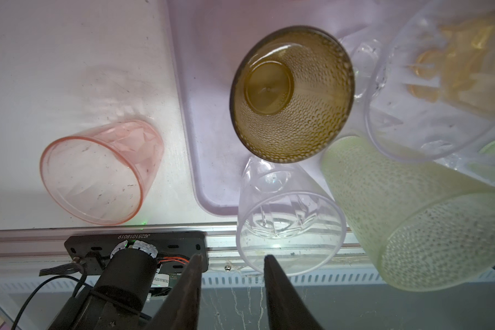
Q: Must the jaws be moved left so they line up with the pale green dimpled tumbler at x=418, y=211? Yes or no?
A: no
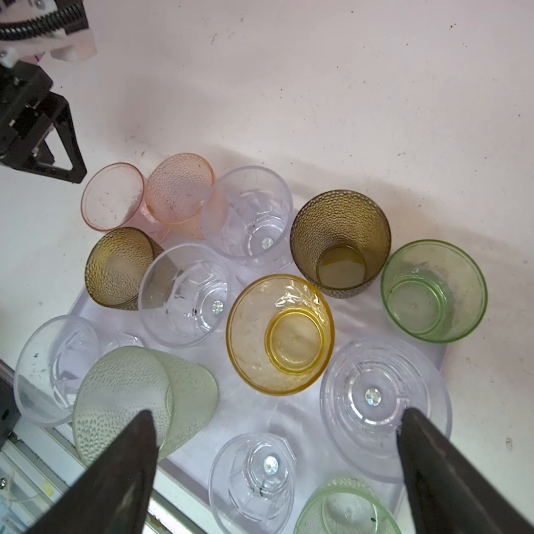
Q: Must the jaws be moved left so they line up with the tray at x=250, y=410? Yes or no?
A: yes
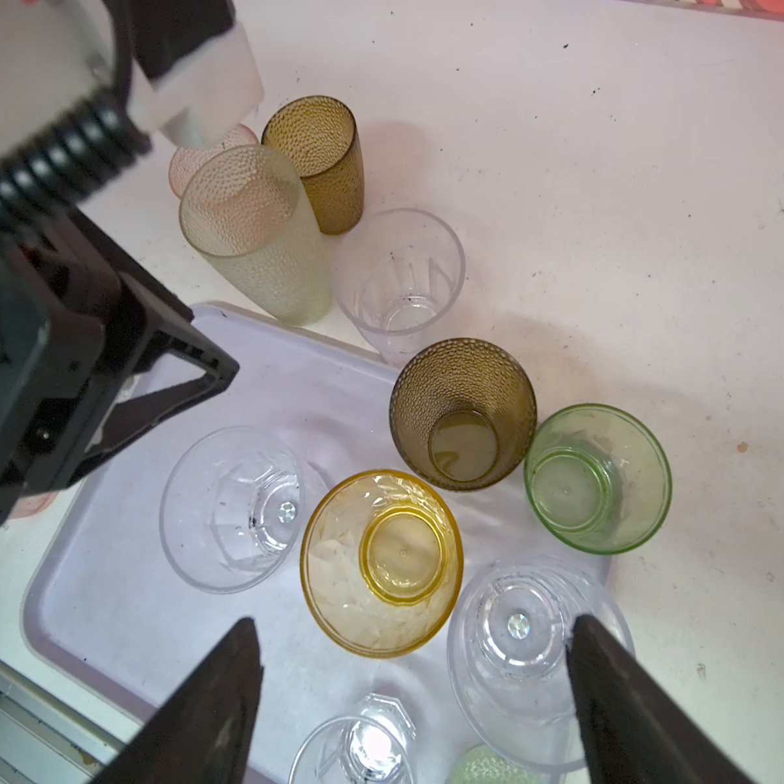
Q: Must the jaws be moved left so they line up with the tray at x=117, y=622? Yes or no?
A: yes
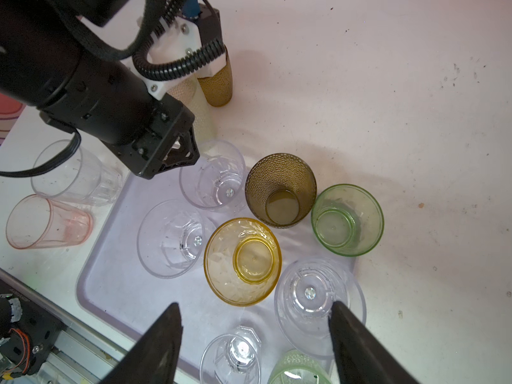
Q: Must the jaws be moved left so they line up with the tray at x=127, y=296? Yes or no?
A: yes
